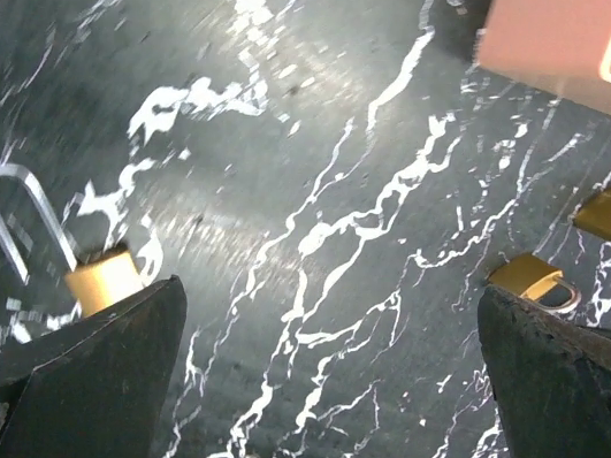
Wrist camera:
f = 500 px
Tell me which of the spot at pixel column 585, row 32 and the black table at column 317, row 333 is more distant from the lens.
black table at column 317, row 333
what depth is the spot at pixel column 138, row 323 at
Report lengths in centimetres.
12.0
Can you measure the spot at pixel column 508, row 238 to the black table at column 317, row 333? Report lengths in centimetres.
14.4
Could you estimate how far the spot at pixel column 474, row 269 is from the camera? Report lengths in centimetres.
32.9
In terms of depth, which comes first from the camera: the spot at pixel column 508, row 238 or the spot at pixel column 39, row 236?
spot at pixel column 39, row 236
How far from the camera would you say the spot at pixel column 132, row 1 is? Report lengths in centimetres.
21.8
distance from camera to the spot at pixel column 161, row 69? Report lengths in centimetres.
23.0
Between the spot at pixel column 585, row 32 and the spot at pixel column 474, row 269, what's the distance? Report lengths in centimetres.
16.6
